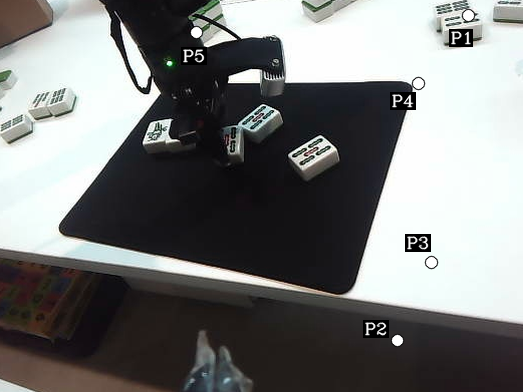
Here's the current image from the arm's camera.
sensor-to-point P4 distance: 537 millimetres
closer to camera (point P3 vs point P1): Point P3
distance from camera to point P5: 429 millimetres
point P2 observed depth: 1144 millimetres
